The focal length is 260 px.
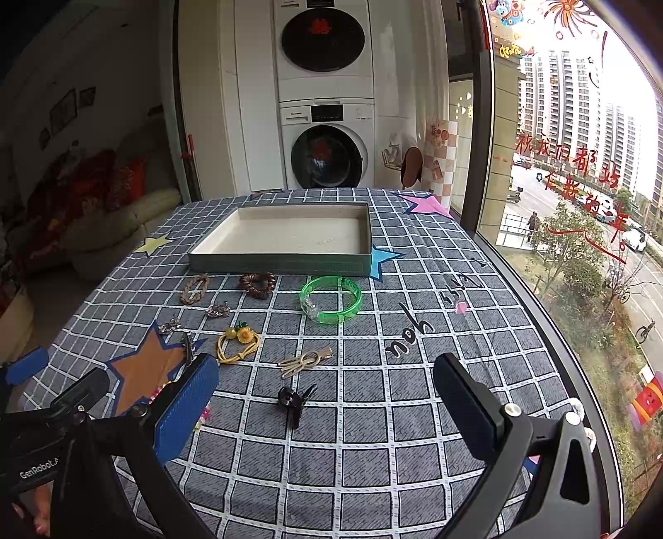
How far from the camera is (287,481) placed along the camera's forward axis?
15.2cm

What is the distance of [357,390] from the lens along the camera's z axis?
215 millimetres

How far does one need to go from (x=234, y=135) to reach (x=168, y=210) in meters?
0.582

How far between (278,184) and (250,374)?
160.8cm

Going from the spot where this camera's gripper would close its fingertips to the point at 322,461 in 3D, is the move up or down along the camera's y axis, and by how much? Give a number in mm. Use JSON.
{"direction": "down", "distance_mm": 104}

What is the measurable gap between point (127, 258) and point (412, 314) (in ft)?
1.917

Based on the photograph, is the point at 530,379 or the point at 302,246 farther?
the point at 302,246

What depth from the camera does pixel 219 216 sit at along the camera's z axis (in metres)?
0.587

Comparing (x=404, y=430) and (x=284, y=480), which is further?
(x=404, y=430)

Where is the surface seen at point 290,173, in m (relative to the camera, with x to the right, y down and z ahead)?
(-0.226, -0.724, 1.562)

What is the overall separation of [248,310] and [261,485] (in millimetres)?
208

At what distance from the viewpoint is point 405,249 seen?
40.8 centimetres

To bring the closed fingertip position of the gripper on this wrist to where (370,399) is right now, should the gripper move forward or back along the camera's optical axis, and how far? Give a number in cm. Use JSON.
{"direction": "forward", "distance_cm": 7.8}

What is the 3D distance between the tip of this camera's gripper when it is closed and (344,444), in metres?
0.107

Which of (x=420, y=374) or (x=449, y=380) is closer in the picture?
(x=449, y=380)

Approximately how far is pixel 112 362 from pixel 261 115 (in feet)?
5.261

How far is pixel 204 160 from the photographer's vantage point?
1.195m

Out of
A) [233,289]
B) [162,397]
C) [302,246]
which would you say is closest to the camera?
[162,397]

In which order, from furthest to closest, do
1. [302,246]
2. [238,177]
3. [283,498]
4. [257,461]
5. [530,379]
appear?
[238,177] > [302,246] > [530,379] > [257,461] > [283,498]

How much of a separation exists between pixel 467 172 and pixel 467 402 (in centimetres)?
148.0

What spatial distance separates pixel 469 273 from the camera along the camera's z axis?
13.55 inches

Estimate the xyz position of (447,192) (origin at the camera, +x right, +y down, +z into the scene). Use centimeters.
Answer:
(62.3, -46.0, 112.5)

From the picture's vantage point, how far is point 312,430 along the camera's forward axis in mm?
188

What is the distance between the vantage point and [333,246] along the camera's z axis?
412 mm

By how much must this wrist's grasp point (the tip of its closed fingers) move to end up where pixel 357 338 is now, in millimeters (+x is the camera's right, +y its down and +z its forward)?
(34, 22, 136)

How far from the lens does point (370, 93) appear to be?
1.220 metres

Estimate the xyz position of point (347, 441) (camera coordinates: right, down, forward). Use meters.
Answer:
(0.019, 0.129, 0.179)
